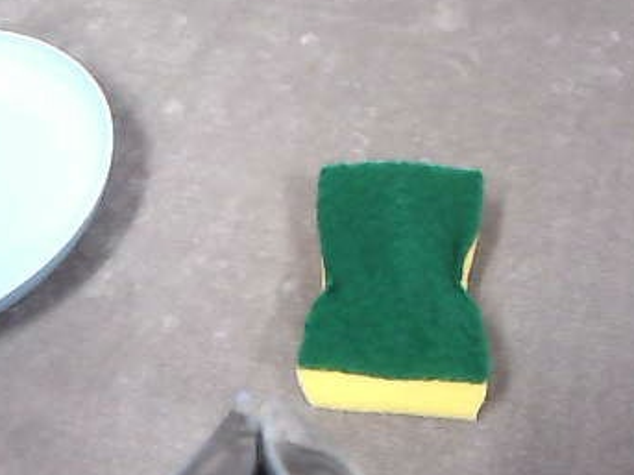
Could you estimate how far pixel (522, 366) is from the camera? -> 326 mm
distance from camera to pixel (320, 200)? -> 343 mm
Not the pixel distance, the real one: how far is pixel (231, 324) from pixel (320, 200)? -> 63 mm
